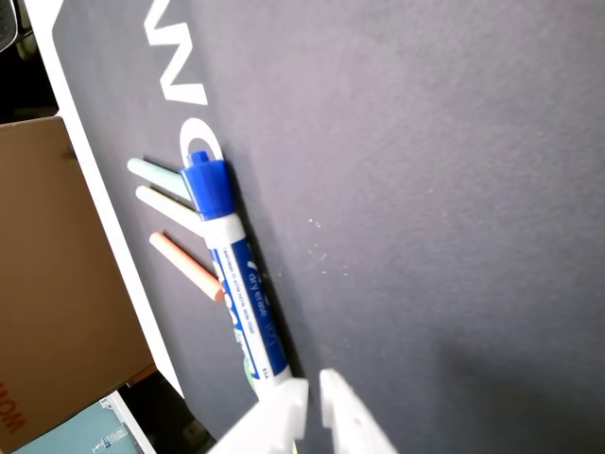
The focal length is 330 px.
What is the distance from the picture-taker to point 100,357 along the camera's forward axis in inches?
18.91

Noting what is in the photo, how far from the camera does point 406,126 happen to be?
7.8 centimetres

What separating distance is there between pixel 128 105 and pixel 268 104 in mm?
128

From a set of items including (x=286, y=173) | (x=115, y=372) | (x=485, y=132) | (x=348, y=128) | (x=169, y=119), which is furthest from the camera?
(x=115, y=372)

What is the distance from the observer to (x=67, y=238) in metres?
0.43

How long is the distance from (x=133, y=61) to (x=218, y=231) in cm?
10.5

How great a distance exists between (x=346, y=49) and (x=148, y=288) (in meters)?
0.29

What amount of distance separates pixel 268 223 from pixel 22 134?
0.42 m

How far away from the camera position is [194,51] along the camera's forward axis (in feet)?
0.42

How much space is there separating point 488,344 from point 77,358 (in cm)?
54.2

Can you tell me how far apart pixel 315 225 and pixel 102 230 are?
445 millimetres

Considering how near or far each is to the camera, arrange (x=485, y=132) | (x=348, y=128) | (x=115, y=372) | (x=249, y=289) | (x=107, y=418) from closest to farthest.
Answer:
(x=485, y=132) → (x=348, y=128) → (x=249, y=289) → (x=115, y=372) → (x=107, y=418)

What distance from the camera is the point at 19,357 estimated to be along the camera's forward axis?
16.21 inches

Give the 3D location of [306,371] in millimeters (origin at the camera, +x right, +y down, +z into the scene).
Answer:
(3, 64, 151)

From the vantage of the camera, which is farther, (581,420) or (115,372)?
(115,372)

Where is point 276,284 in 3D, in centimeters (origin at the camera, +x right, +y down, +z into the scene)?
(-1.1, 2.3, 14.4)

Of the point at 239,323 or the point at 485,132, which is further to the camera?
the point at 239,323

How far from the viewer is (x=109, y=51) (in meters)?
0.18

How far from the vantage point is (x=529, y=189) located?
64mm

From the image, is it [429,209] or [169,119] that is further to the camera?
[169,119]

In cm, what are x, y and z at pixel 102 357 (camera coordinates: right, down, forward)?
(-29.0, 18.5, 48.2)

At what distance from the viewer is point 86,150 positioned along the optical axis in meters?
0.30

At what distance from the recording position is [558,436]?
3.02 inches
